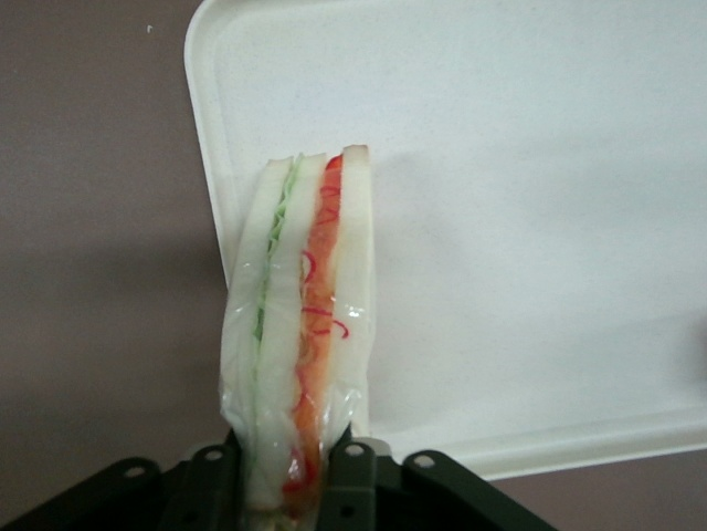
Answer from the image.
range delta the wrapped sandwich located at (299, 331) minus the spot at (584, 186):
-100mm
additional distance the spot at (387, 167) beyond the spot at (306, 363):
99mm
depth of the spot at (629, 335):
241mm
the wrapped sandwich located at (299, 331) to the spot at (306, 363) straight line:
10mm
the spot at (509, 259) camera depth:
231mm
